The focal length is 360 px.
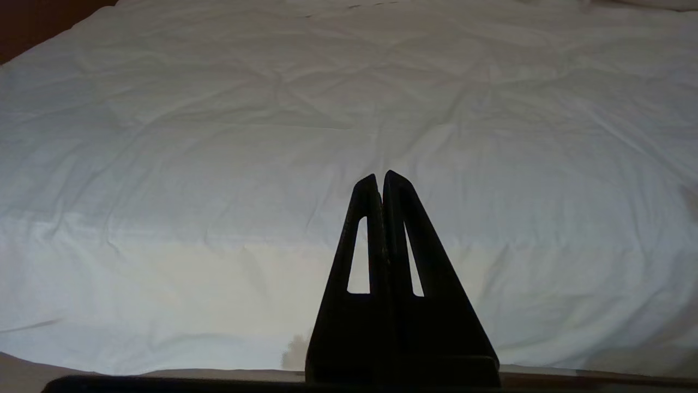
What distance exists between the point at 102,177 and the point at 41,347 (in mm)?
253

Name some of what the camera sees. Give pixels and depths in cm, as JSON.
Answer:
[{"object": "duvet", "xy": [218, 164], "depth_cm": 40.0}]

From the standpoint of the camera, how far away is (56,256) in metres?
0.387

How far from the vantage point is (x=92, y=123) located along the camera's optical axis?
1.490ft

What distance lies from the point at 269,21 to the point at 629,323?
0.760 m

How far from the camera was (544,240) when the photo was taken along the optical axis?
341mm

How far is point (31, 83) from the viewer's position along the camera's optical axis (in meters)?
0.534

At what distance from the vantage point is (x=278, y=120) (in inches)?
17.85

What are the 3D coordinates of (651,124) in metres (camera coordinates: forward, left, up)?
(0.425, -0.368, 0.093)

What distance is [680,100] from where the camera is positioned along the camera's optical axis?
0.462 m

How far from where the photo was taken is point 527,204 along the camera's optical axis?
355 mm

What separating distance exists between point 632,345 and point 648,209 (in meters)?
0.143

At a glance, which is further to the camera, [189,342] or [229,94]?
[229,94]

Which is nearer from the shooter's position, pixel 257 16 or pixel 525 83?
pixel 525 83

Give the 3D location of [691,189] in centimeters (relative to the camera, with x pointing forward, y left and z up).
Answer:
(35.5, -34.7, 1.2)

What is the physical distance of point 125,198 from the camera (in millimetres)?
382

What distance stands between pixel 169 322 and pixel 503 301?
367 millimetres
